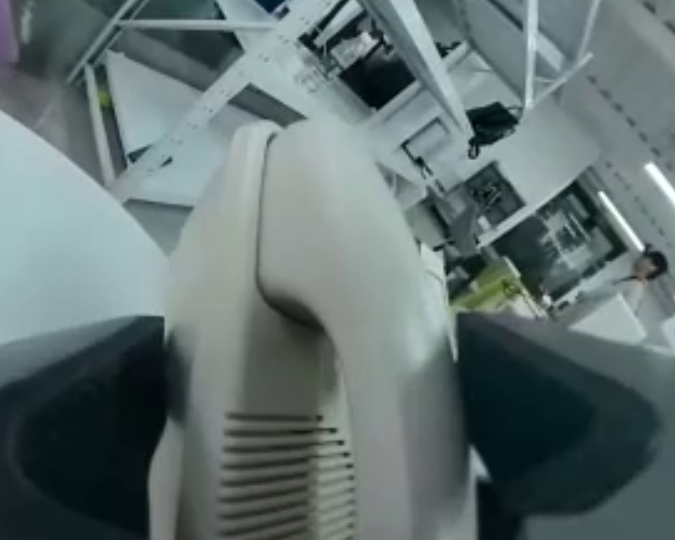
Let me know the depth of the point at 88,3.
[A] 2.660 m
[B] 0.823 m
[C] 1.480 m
B
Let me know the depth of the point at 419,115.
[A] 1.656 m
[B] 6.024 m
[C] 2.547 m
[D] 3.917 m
C
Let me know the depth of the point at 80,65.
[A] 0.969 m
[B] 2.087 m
A
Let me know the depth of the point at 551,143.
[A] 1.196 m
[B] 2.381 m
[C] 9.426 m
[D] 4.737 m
D
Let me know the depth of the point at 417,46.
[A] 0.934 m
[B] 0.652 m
A
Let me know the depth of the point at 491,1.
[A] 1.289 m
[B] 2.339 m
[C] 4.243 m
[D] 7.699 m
A
